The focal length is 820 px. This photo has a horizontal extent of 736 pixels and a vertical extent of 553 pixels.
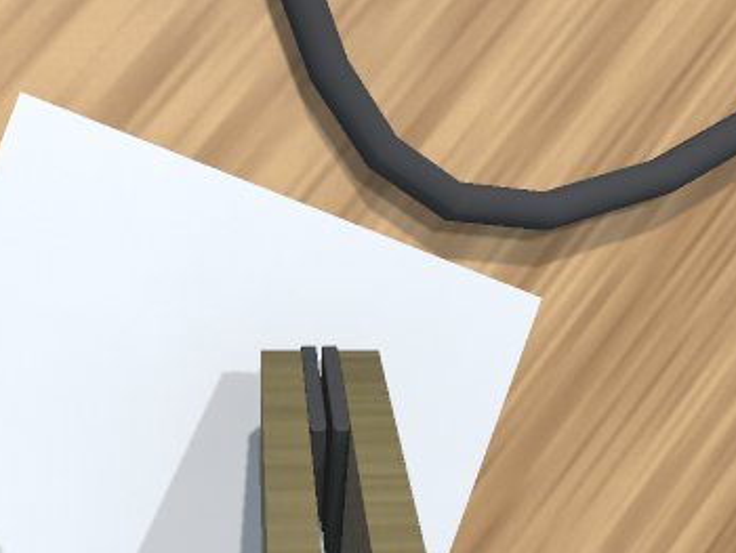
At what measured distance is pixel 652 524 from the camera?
0.157m

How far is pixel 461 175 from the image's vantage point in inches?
5.26

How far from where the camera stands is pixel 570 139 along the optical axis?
0.461 ft

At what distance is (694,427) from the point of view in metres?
0.157

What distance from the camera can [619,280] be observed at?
14.7cm

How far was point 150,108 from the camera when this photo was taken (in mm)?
113

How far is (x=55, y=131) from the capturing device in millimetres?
106

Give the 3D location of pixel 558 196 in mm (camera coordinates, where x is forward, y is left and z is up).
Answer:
(134, -30, 13)

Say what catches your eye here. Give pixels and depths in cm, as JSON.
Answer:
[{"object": "tile", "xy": [131, 440], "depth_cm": 11.6}]

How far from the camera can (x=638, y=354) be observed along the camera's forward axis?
0.495ft

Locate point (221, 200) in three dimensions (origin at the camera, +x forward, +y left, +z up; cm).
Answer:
(11.6, 2.1, 1.1)
